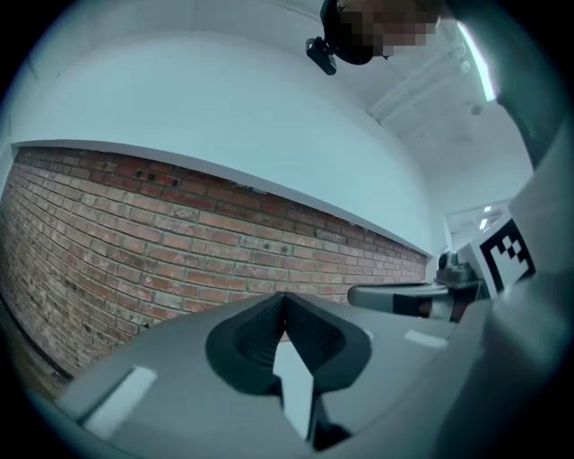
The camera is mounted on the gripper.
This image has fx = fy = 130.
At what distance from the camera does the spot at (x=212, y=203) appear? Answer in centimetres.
47.5 centimetres
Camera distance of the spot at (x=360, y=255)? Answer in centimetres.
75.1 centimetres
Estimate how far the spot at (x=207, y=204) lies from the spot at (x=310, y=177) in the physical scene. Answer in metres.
0.408 metres
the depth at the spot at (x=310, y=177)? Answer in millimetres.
504 millimetres
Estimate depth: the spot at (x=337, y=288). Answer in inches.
25.2 inches
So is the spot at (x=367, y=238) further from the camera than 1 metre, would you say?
no
